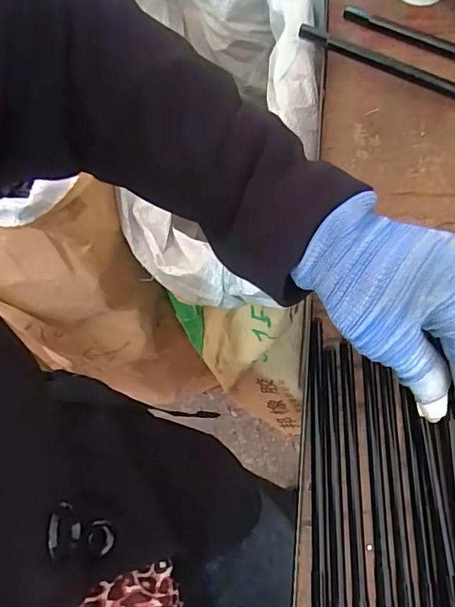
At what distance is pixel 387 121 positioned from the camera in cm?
40.9

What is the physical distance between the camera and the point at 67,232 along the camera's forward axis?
0.475 metres

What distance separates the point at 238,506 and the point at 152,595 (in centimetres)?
12.1

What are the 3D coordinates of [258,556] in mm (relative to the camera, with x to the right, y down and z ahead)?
(30, 218, 390)

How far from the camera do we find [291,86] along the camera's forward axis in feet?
1.559

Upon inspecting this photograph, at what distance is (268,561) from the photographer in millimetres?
396

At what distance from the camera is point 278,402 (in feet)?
2.301

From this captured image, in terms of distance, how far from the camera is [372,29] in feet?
1.516

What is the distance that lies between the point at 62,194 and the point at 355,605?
381mm

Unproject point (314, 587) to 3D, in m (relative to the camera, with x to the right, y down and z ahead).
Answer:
(0.053, 0.169, 0.263)

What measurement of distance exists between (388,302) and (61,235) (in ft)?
1.160

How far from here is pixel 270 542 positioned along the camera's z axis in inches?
15.98

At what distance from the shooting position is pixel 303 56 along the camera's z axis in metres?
0.454

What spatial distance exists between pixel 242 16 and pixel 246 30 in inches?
0.60

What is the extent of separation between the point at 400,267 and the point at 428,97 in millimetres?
288

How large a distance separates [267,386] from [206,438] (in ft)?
0.755

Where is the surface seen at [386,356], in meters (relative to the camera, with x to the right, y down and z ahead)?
(0.079, 0.027, 0.217)

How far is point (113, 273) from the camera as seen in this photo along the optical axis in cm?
52.5
